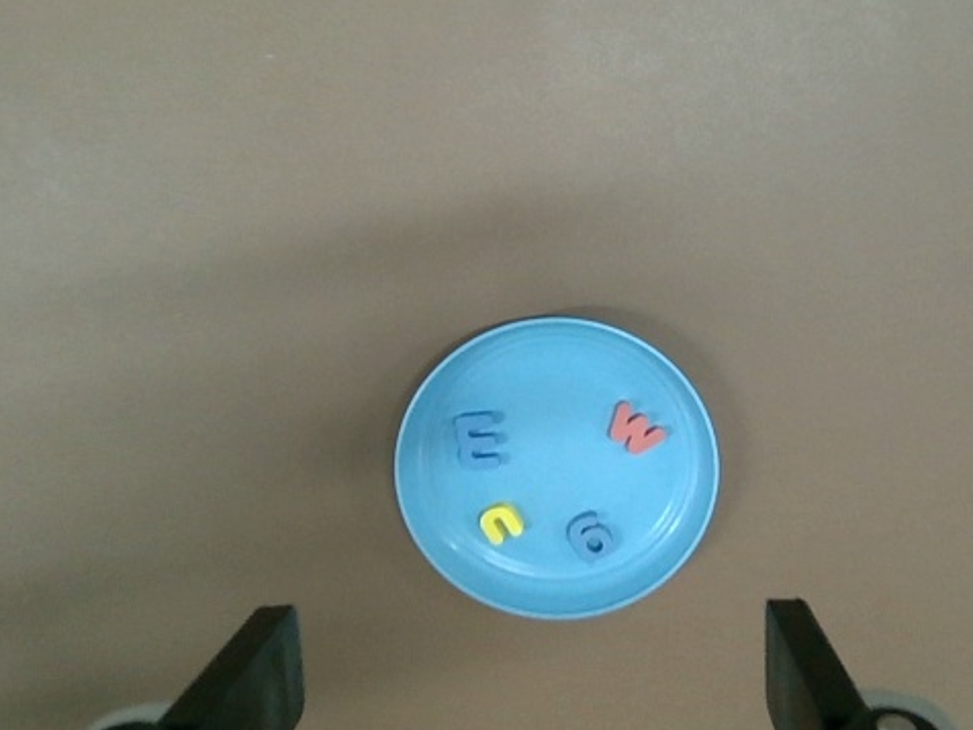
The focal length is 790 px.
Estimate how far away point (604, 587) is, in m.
0.51
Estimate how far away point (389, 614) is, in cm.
53.2
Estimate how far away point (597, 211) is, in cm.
47.0
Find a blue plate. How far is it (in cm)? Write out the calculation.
Location: (557, 452)
Edge pixels: (447, 358), (668, 579)
Size in pixels = √((668 − 447)² + (579 − 358)²) = 313 px
True size ≈ 19.7 cm
Depth = focal length × true size / size in pixels = 790 × 19.7 / 313 = 49.7 cm
